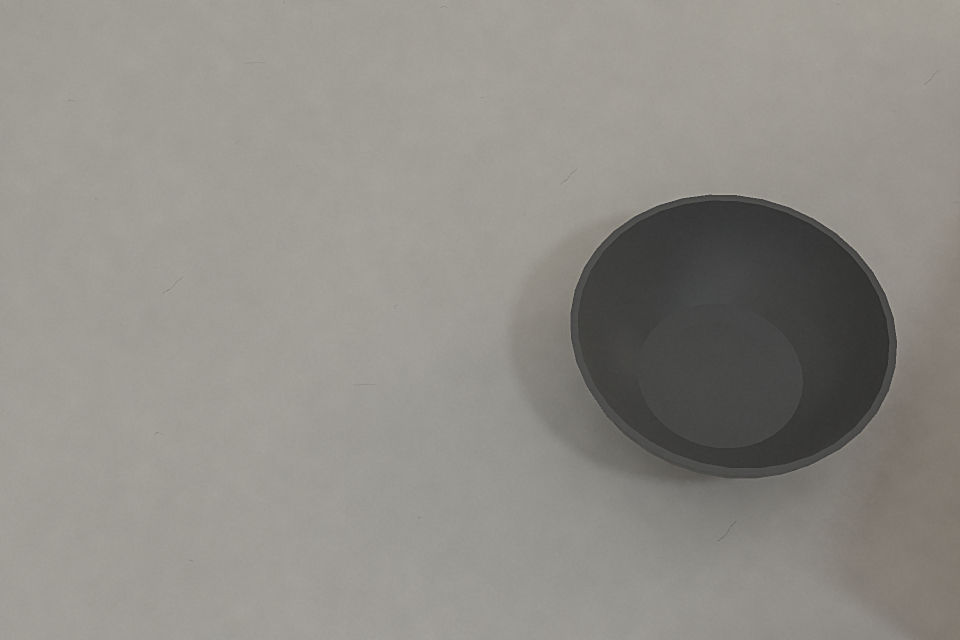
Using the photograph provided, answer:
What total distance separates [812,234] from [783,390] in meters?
0.07

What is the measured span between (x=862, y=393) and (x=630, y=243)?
0.367 feet

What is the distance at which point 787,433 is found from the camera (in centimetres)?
65.1

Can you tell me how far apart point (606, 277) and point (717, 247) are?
5.4 centimetres

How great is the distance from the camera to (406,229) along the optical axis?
0.71 meters

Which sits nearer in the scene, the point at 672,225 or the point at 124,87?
the point at 672,225

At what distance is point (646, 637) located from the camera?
0.61 m

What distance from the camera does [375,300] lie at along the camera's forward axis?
692mm

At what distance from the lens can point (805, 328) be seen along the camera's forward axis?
0.67 meters

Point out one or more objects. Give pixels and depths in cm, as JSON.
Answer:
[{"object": "bowl", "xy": [733, 336], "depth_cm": 67.9}]

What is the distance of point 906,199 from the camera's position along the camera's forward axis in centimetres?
72.0

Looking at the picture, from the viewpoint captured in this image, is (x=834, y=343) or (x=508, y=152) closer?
(x=834, y=343)

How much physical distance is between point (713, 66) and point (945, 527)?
24.7 centimetres

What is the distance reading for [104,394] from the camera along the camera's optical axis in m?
0.67

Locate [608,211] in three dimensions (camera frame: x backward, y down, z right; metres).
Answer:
(-0.716, -0.048, 0.057)

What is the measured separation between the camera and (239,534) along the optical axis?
2.085 feet

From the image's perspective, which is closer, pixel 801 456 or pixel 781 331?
pixel 801 456

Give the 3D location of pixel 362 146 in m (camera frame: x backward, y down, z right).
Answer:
(-0.734, -0.079, -0.054)
